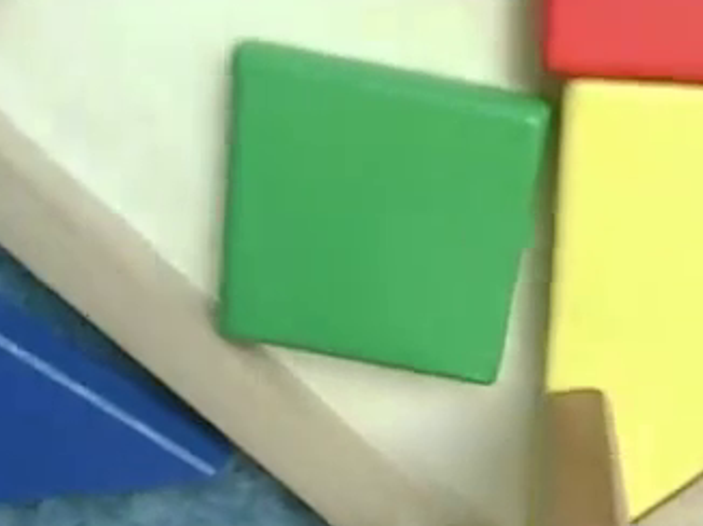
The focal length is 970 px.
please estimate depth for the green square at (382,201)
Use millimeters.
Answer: 111 millimeters
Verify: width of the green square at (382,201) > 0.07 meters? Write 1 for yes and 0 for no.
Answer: 0
